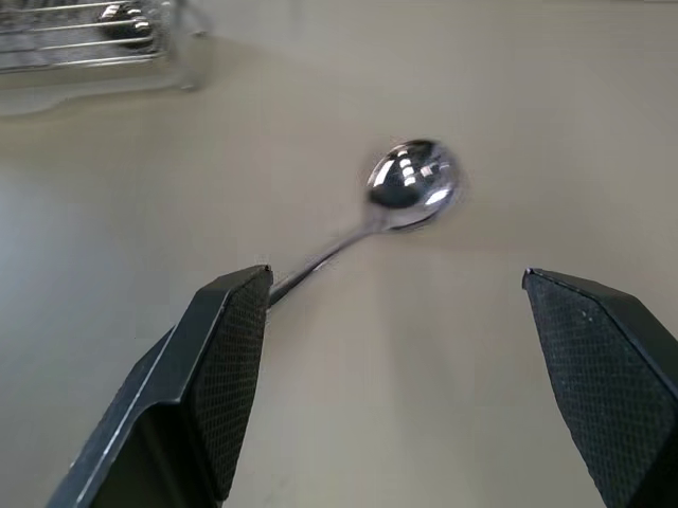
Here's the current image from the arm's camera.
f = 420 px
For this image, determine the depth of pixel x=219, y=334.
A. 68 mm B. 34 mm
A
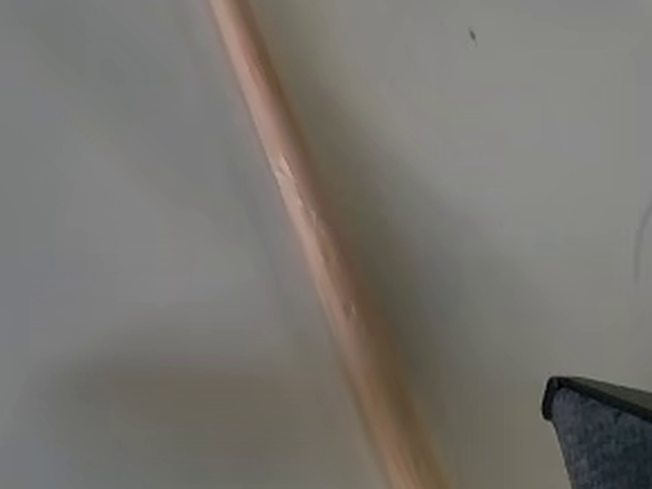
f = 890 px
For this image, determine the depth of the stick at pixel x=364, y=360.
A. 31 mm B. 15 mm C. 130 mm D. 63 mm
C
